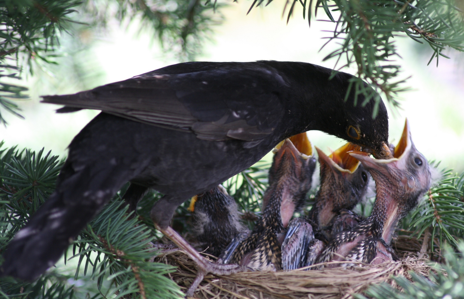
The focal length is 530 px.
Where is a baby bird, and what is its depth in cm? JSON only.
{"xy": [387, 206], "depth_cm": 30.4}
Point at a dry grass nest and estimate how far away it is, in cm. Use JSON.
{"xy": [301, 276], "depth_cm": 26.5}
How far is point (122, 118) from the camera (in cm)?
26.1
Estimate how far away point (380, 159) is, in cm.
30.0
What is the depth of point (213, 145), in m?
0.27
